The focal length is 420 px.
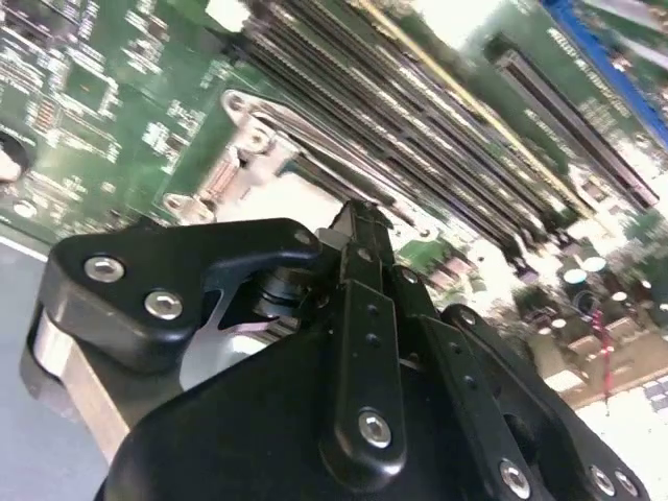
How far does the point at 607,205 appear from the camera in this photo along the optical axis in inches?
6.52

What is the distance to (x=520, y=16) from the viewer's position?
12.5 cm

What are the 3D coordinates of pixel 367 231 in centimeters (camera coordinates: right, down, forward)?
(1.2, -0.6, 13.9)

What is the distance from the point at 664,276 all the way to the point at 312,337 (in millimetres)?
190

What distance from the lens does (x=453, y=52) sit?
133 mm

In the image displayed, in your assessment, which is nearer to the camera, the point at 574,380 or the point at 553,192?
the point at 553,192

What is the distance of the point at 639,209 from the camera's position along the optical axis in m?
0.16

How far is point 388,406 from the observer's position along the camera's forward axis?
0.223ft

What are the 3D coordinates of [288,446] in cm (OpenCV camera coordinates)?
(-0.6, 2.9, 6.1)

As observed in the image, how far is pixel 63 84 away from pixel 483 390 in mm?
166

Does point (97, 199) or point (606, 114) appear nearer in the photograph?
point (606, 114)

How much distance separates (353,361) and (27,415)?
0.27m

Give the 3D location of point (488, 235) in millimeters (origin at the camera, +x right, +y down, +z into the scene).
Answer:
(68, -6, 178)

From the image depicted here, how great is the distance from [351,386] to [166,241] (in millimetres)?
47

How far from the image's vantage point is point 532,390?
9.6 cm

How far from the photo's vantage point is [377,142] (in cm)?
15.3

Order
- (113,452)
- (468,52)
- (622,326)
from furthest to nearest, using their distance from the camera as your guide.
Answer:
(622,326)
(468,52)
(113,452)

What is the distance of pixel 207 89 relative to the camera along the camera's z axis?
145 millimetres

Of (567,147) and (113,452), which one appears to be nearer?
(113,452)

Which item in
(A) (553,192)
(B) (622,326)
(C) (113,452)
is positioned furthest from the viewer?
(B) (622,326)

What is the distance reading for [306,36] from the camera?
129mm

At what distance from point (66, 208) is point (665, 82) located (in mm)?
215

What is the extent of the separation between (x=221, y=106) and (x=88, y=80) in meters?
0.05
